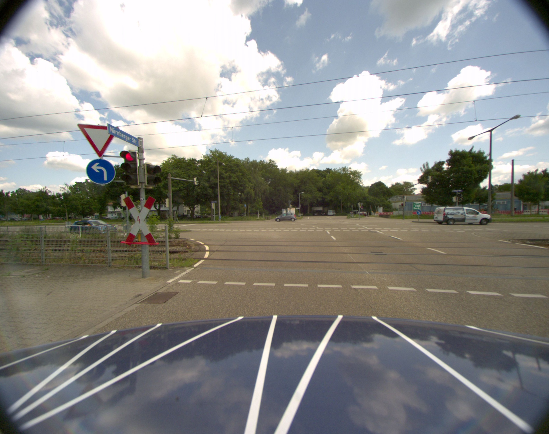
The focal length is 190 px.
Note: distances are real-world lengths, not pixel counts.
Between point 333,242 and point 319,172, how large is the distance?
7202 cm

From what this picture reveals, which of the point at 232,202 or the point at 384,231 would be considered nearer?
the point at 384,231

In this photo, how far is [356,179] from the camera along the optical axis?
2674 inches

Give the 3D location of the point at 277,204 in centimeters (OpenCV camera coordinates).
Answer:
(48, -451, 5779)

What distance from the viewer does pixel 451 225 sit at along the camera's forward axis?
17244 millimetres

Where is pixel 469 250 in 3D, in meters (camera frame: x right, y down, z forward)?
(7.64, 1.23, 7.58)

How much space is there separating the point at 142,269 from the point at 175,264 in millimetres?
882

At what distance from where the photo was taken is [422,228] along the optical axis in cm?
1573

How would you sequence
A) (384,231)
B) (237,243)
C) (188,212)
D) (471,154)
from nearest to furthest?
(237,243) < (384,231) < (471,154) < (188,212)

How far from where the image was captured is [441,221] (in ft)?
62.7

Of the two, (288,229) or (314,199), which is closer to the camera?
(288,229)

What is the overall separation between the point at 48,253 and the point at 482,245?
1685 cm

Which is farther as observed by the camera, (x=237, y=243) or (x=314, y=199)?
(x=314, y=199)

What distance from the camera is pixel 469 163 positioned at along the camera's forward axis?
100 feet

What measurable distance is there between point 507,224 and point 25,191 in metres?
132

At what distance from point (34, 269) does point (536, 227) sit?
29886mm

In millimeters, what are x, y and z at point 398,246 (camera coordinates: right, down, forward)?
(5585, 1249, 8746)

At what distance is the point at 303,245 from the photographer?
967cm

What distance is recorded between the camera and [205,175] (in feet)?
134

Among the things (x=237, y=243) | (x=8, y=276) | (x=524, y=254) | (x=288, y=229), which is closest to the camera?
(x=8, y=276)

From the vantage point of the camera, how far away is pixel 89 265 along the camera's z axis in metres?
6.07

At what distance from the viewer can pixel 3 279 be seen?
5.41m

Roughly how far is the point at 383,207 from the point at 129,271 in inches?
2605
